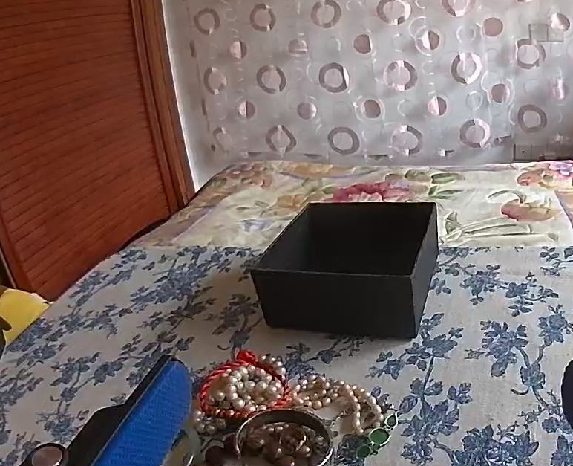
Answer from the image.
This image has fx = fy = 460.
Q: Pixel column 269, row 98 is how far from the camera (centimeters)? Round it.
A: 230 cm.
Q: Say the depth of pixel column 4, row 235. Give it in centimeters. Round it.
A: 91 cm.
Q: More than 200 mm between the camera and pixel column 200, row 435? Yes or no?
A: Yes.
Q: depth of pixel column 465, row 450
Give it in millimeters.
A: 227 mm.
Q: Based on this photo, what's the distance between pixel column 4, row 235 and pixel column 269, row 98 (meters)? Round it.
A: 1.66 m.
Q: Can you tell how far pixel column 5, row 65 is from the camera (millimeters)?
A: 876 mm.
